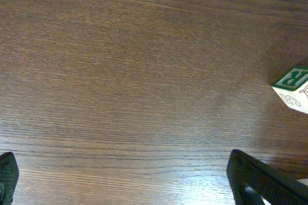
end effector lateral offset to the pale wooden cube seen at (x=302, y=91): Right: 15.7 cm
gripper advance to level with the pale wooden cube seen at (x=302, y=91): 9.4 cm
